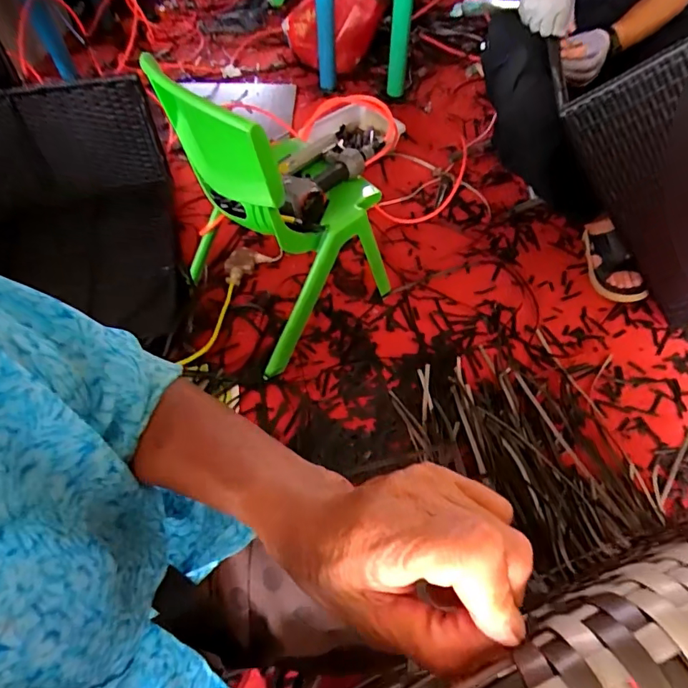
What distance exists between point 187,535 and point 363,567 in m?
0.303

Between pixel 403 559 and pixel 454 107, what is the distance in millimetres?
1815

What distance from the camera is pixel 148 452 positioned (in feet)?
1.012

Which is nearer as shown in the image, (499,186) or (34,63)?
(499,186)

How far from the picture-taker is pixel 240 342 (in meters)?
1.077

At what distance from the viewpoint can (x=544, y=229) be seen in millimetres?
1275

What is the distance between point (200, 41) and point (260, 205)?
175.1 cm

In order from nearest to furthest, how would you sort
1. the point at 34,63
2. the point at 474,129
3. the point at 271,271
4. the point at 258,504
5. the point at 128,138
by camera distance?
the point at 258,504 < the point at 271,271 < the point at 128,138 < the point at 474,129 < the point at 34,63

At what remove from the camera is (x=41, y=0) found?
1675mm

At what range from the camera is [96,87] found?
1.220 meters

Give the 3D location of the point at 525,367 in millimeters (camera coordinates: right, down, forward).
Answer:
(388, 50, 1033)

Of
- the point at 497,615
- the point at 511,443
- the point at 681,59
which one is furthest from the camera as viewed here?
the point at 511,443

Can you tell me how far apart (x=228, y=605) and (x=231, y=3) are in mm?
2573

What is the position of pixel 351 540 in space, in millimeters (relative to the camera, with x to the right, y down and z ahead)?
(3, 71, 173)

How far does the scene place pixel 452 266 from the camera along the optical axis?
48.03 inches

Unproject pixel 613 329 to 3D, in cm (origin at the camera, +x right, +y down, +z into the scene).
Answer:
(61.5, -3.3, 110.3)

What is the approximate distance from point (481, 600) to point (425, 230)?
3.920 feet

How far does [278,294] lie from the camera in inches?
44.93

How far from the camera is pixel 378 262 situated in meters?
1.036

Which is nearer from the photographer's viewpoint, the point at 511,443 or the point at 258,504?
the point at 258,504

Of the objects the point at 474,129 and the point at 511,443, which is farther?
the point at 474,129

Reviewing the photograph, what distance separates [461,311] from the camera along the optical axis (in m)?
1.129

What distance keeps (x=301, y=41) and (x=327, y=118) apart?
1.764 feet
